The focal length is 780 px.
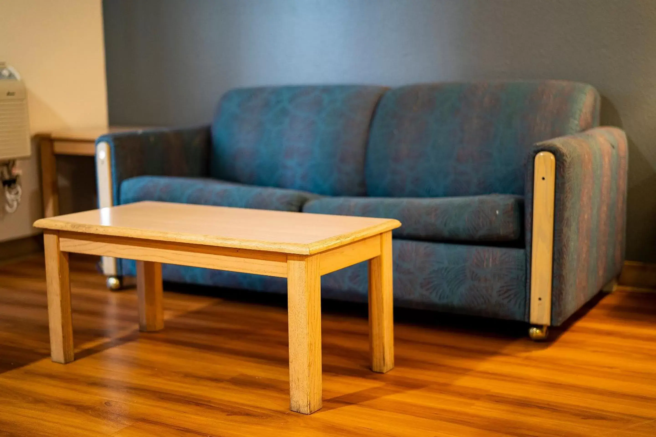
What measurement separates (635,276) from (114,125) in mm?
2739

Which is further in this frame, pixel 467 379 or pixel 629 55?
pixel 629 55

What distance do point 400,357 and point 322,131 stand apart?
1.29 metres

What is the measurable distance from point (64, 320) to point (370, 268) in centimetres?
93

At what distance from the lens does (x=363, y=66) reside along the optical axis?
351 centimetres

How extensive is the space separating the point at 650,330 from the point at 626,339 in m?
0.15

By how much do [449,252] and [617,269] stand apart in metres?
0.81

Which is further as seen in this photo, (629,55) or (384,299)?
(629,55)

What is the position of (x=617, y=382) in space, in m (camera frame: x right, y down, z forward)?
(0.77, 0.44, 2.08)

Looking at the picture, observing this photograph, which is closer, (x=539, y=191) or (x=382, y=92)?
(x=539, y=191)

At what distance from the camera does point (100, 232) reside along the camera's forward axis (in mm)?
2174

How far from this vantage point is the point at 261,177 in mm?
3447

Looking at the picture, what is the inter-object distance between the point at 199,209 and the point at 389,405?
94 centimetres

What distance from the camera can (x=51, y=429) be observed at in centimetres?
183

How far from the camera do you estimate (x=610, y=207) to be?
108 inches

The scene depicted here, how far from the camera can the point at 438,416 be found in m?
1.87

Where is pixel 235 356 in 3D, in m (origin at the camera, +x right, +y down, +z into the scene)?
(-0.28, 0.42, 2.37)

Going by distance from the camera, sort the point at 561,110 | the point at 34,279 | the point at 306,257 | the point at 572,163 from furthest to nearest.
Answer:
the point at 34,279, the point at 561,110, the point at 572,163, the point at 306,257

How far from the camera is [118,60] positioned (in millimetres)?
4145

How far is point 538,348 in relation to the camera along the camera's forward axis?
7.82 ft

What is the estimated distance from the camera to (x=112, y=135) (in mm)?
3139

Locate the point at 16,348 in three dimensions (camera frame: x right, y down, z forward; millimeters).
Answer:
(-984, 410, 2463)

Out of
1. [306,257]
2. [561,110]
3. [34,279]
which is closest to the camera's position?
[306,257]
